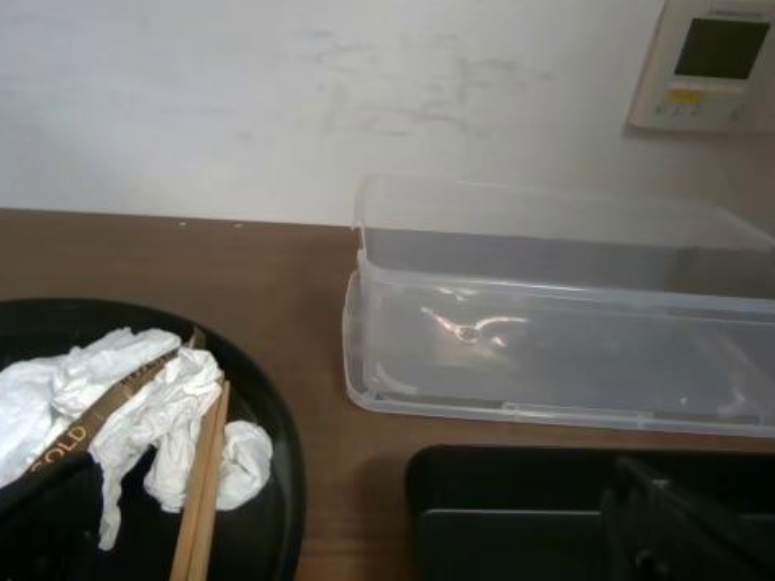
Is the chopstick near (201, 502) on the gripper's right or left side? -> Left, as far as I can tell.
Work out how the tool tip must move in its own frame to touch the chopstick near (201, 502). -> Go 74 millimetres left, 133 millimetres down and 119 millimetres forward.
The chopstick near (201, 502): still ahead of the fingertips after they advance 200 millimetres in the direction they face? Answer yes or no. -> No.
